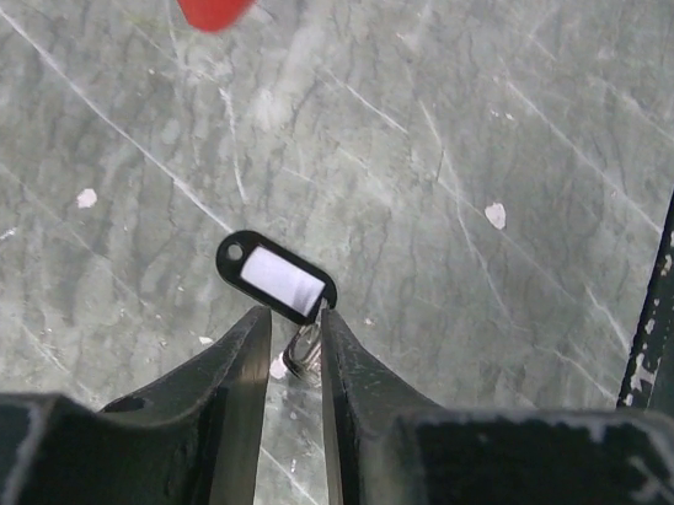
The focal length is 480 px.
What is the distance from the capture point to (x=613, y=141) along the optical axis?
213 mm

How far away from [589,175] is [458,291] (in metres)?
0.079

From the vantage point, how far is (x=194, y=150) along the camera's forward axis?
0.601 ft

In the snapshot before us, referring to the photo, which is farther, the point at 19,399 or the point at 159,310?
the point at 159,310

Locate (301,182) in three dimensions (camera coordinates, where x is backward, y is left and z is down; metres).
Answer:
(-0.188, 0.014, -0.027)

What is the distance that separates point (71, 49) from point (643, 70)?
9.53 inches

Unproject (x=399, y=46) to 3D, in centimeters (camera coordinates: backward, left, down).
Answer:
(-20.3, -2.6, -8.6)

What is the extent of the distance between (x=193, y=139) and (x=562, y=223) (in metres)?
0.153

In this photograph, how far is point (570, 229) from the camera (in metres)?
0.204

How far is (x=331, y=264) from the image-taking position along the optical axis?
0.186m

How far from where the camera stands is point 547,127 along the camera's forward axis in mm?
209

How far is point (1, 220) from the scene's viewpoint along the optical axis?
168 mm

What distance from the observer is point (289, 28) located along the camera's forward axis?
0.196 m

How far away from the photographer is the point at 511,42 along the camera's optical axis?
21.2 cm

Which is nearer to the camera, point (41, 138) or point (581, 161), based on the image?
point (41, 138)

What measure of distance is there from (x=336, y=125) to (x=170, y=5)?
82mm

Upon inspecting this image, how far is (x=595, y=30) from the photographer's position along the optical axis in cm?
22.0

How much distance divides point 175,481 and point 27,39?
0.190 meters

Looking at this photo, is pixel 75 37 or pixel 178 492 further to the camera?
pixel 75 37

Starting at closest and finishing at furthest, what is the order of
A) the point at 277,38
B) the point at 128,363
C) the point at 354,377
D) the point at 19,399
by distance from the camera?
1. the point at 19,399
2. the point at 354,377
3. the point at 128,363
4. the point at 277,38

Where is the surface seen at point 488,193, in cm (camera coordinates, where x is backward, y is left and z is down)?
(-20.0, -6.2, -2.4)

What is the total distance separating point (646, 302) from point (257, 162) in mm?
171

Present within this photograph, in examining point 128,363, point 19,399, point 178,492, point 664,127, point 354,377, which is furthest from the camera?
point 664,127
